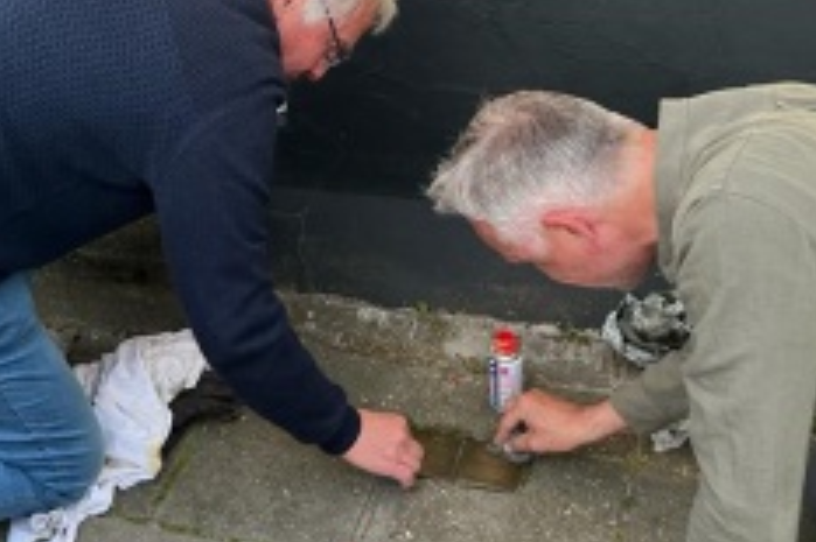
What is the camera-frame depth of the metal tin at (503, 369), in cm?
310.2
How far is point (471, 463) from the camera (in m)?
3.021
